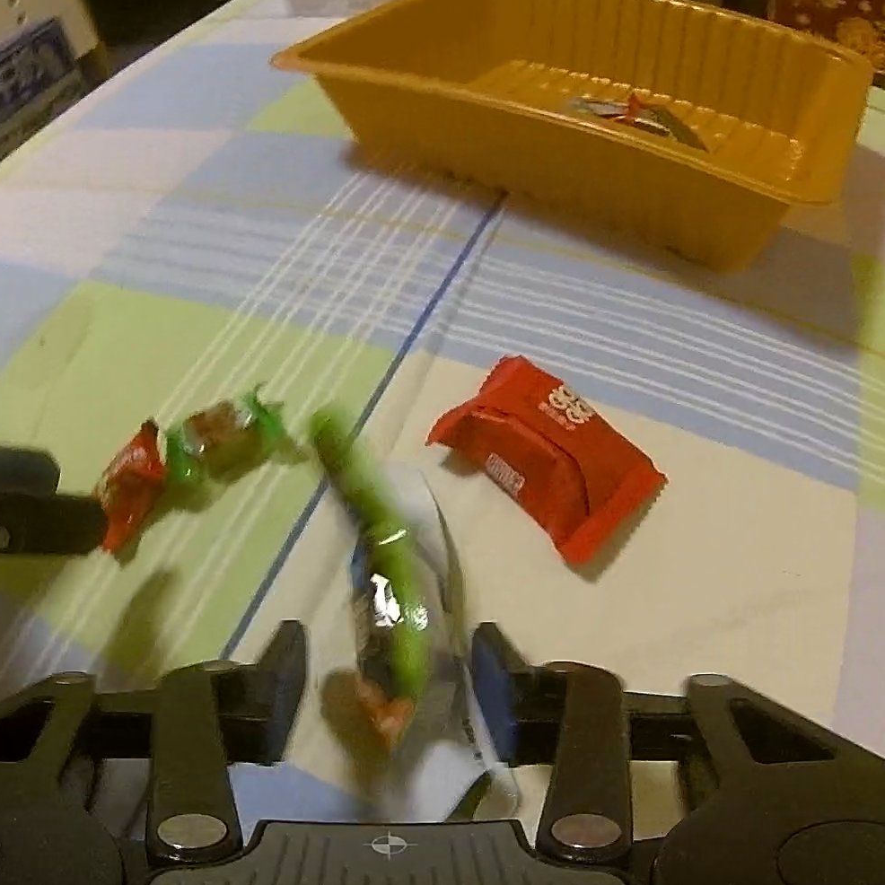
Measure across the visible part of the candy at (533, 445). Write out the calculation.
Physical size ≈ 5.8 cm
Endpoints: (475, 397), (623, 520)
Apparent size = √((623 - 475)² + (520 - 397)²) = 192 px
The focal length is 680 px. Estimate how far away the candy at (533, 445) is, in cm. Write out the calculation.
Distance = focal length · physical size / apparent size = 680 · 5.8 / 192 = 20.5 cm
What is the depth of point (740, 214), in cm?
21.5
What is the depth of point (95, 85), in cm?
86.7
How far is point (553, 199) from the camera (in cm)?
28.2
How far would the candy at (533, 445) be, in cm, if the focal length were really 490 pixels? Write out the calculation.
Distance = focal length · physical size / apparent size = 490 · 5.8 / 192 = 14.8 cm
